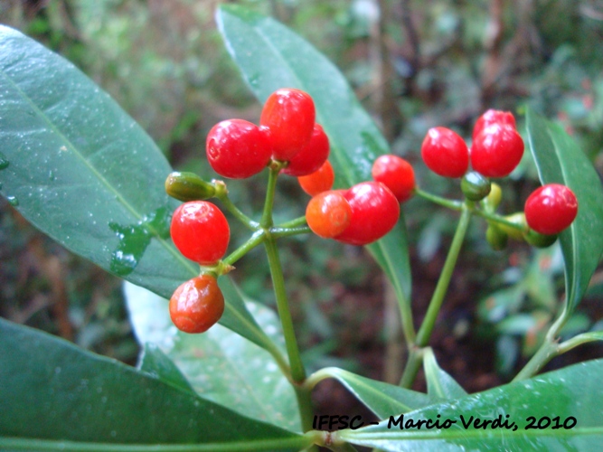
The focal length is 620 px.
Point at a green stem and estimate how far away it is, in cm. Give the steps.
Position in the image: (289, 333)
Endpoints: (268, 235), (309, 428)
Size in the image = √((309 - 268)² + (428 - 235)²) = 197 px
Physical size ≈ 2.2 cm
Depth = focal length × physical size / size in the image = 620 × 2.2 / 197 = 6.9 cm
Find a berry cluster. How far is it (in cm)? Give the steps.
Position in the image: (499, 164)
Endpoints: (434, 127), (559, 232)
Size in the image = √((559 - 434)² + (232 - 127)²) = 163 px
Physical size ≈ 2.0 cm
Depth = focal length × physical size / size in the image = 620 × 2.0 / 163 = 7.6 cm
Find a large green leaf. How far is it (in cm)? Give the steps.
Position in the image: (333, 110)
Endpoints: (230, 4), (409, 297)
Size in the image = √((409 - 230)² + (297 - 4)²) = 343 px
Physical size ≈ 5.3 cm
Depth = focal length × physical size / size in the image = 620 × 5.3 / 343 = 9.6 cm
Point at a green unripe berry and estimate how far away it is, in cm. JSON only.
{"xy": [188, 187], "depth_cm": 6.6}
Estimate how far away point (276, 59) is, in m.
0.095
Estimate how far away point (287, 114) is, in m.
0.066
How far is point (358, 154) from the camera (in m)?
0.095
